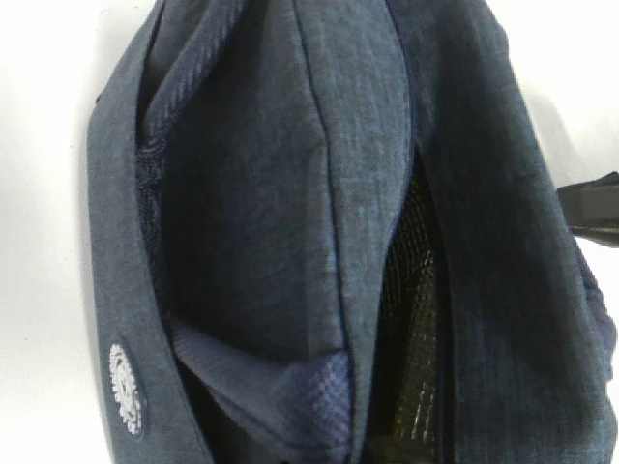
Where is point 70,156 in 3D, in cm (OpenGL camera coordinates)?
(-14.4, 3.6, -28.8)

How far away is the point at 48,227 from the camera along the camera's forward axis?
0.273m

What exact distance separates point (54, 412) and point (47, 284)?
6.7cm

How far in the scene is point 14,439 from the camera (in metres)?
0.243

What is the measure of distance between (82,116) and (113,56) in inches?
1.86

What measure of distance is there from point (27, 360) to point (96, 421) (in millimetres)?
49

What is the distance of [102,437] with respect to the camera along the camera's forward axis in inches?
10.13

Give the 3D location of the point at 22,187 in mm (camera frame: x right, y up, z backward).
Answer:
(-164, 17, -274)

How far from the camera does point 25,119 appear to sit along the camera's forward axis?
28.4 cm

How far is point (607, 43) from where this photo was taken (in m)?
0.517

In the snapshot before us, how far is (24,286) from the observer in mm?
262

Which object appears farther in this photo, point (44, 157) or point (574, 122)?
point (574, 122)

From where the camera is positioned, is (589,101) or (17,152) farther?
(589,101)

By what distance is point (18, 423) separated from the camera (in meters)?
0.245

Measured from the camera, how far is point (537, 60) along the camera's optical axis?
1.531 ft

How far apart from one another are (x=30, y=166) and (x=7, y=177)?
13mm

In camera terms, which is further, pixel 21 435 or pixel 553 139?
pixel 553 139

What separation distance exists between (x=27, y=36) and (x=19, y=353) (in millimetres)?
190

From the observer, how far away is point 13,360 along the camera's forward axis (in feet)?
0.825

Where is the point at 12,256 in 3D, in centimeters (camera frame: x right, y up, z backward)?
(-16.3, -2.2, -26.3)

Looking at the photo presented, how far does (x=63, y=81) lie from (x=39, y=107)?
2.3 centimetres
